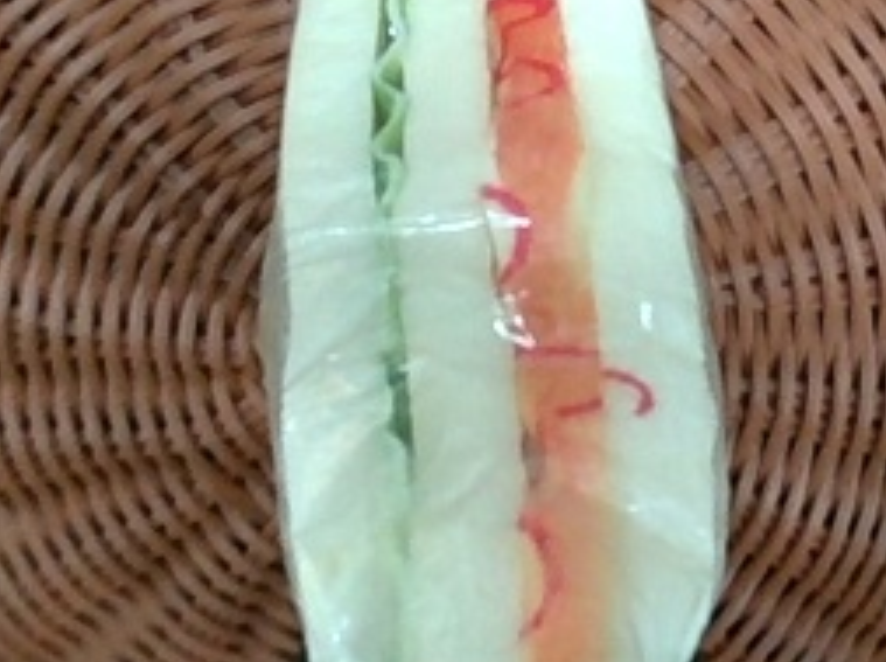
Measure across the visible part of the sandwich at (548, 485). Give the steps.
Physical size ≈ 4.7 cm
Opposite edges: (282, 504), (725, 473)
Size in pixels = √((725 - 282)² + (504 - 473)²) = 444 px
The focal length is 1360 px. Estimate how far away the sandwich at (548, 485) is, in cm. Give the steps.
Distance from the camera = focal length · physical size / size in pixels = 1360 · 4.7 / 444 = 14.4 cm
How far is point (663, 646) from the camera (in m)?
0.14
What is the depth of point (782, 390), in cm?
24.0
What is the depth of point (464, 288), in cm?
14.8
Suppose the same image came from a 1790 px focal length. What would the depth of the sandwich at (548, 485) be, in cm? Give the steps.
Distance from the camera = focal length · physical size / size in pixels = 1790 · 4.7 / 444 = 18.9 cm
